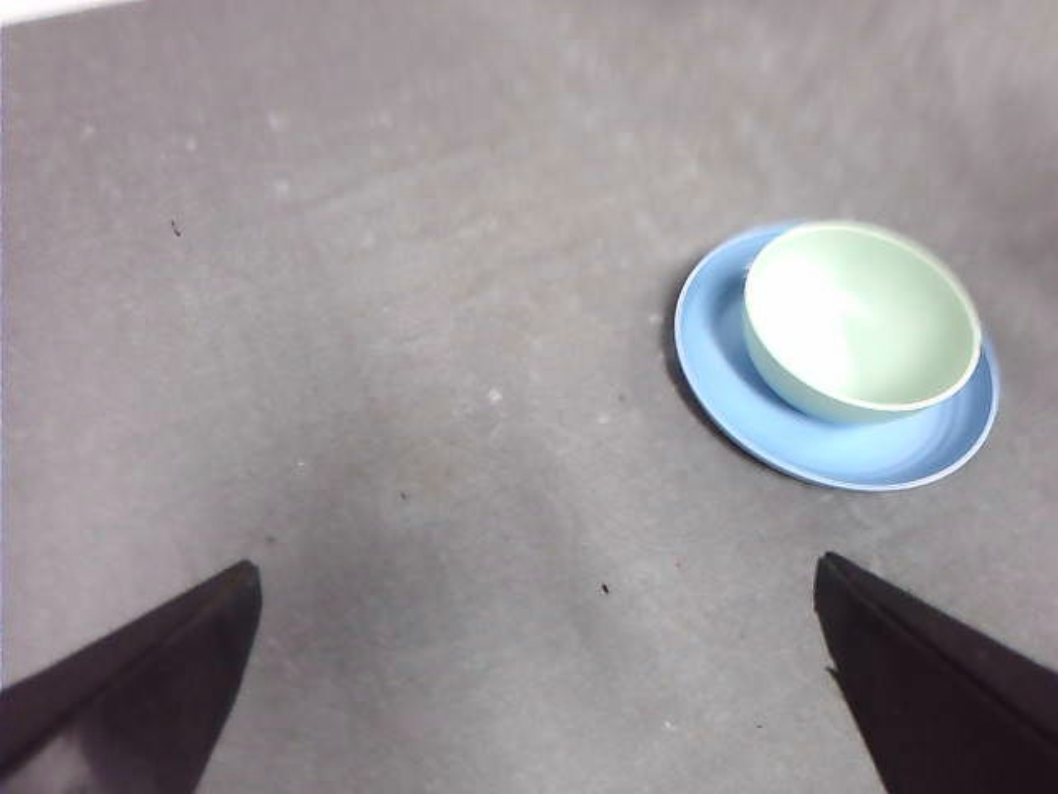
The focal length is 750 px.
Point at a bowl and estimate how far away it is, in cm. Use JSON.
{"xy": [862, 326], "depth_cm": 50.1}
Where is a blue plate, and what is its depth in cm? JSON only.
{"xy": [913, 450], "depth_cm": 45.3}
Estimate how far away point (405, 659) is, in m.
0.38
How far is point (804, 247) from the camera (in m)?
0.48
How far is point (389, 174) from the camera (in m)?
0.56
